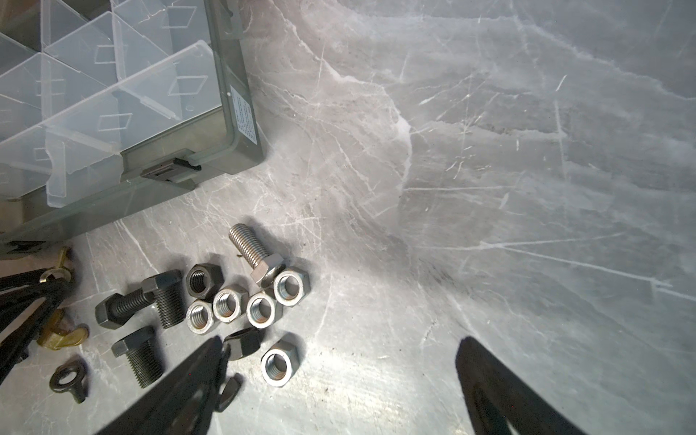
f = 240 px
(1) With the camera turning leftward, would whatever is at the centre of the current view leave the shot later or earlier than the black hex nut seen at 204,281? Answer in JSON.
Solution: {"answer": "earlier"}
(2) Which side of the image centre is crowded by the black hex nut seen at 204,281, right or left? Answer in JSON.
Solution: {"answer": "left"}
